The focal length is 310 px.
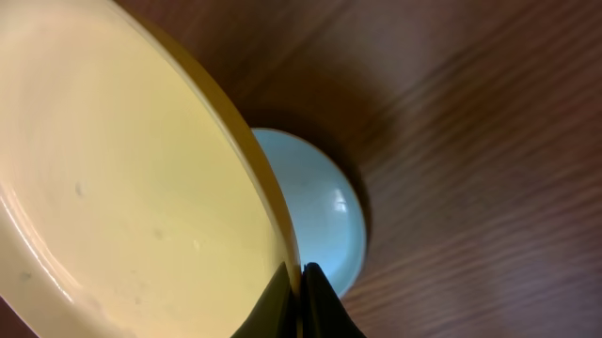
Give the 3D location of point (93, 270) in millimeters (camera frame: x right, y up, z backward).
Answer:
(-105, -53, -156)

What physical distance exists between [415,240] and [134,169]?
9.06 inches

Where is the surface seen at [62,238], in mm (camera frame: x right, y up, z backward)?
(-118, -36, -151)

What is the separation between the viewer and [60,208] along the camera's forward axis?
0.139 m

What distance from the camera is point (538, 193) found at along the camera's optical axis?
0.732 ft

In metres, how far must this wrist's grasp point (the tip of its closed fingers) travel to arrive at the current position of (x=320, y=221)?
0.186

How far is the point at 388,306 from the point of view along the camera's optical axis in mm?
289

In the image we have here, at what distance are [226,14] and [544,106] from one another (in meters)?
0.259

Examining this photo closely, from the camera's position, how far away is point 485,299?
256mm

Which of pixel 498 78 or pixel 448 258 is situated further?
pixel 448 258

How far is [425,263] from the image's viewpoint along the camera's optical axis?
0.266 meters

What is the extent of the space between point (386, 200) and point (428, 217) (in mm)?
37

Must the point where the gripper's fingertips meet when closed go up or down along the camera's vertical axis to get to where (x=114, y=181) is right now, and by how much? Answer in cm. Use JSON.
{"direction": "up", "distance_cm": 2.9}

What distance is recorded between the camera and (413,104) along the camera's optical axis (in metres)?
0.236

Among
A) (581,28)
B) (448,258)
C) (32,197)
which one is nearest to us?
(32,197)

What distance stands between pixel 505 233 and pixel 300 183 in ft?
0.556

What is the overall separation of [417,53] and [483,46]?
0.144 ft

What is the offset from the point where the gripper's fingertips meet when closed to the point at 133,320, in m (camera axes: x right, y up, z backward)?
(-0.085, -0.044, -0.061)

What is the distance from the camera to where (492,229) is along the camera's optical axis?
24.0 cm

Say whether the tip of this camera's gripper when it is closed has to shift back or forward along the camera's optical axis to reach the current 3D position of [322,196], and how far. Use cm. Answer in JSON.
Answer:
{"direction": "forward", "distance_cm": 17.7}

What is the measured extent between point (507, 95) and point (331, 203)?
155mm

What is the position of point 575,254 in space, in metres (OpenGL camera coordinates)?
(0.206, -0.065, -0.225)

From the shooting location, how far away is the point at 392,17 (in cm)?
22.6

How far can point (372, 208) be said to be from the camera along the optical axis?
269mm

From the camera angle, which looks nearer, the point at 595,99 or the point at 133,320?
the point at 133,320

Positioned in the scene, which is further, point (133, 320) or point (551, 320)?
point (551, 320)

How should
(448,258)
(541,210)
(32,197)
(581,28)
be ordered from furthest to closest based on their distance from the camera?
1. (448,258)
2. (541,210)
3. (581,28)
4. (32,197)
